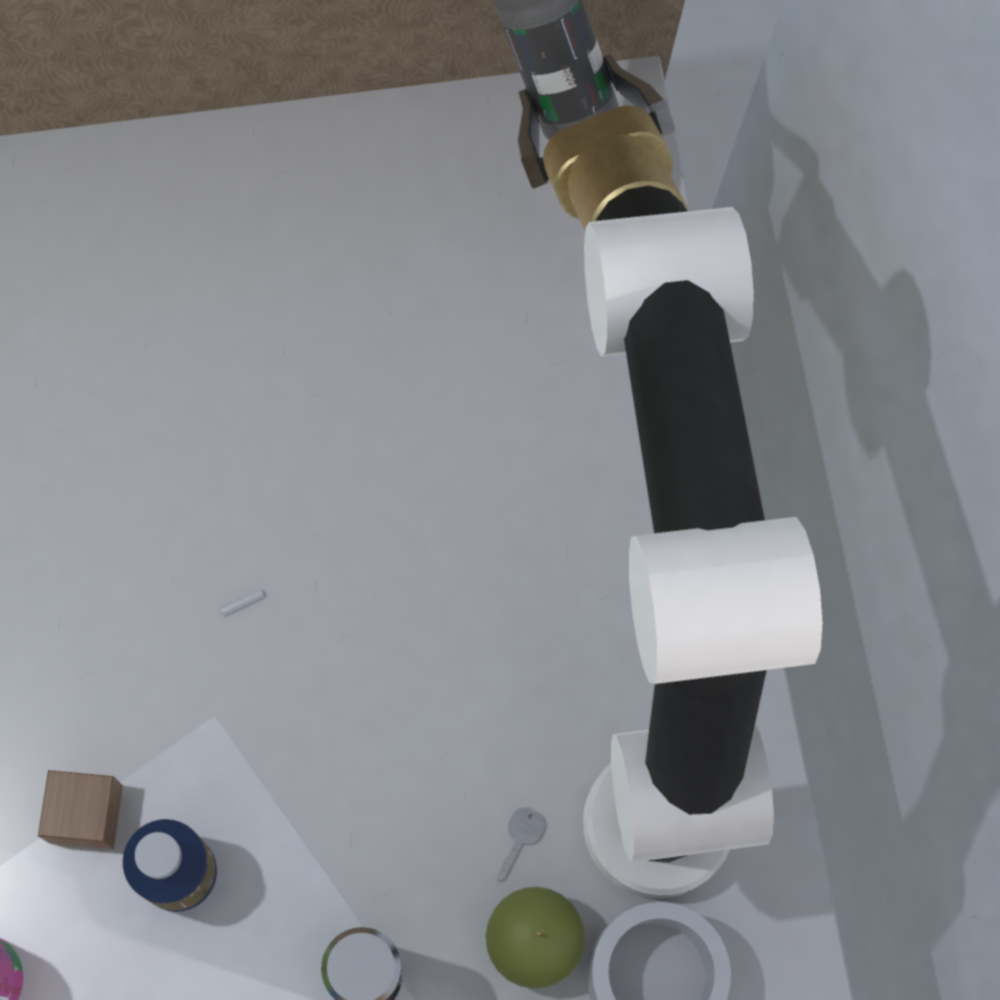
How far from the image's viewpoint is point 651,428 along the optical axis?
111.3 centimetres

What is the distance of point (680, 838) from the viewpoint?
122.1cm

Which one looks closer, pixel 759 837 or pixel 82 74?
pixel 759 837

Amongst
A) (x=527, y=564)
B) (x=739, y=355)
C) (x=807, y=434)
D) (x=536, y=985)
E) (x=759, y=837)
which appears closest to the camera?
(x=759, y=837)

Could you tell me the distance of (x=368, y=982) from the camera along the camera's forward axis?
1.26 meters

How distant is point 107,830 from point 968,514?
25.68 inches

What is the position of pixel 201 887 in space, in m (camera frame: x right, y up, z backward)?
(-0.212, -0.275, -1.352)

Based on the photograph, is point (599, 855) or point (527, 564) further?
point (527, 564)

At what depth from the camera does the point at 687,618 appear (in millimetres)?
1024

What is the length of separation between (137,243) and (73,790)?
45.4 centimetres

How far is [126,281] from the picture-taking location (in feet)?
5.06

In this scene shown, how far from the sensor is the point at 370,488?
150.1 centimetres

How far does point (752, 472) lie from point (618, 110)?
353mm

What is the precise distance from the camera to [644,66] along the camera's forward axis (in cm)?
161.9

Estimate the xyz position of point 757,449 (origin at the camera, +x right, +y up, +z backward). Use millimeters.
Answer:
(262, 51, -1943)

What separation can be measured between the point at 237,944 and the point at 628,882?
290mm

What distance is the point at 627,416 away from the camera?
5.012 ft
